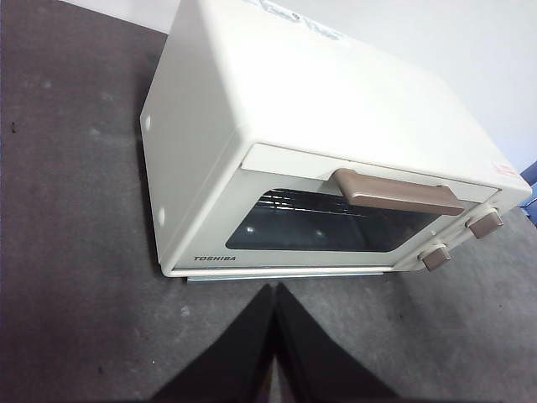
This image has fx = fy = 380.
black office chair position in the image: Not visible.
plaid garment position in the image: Not visible.
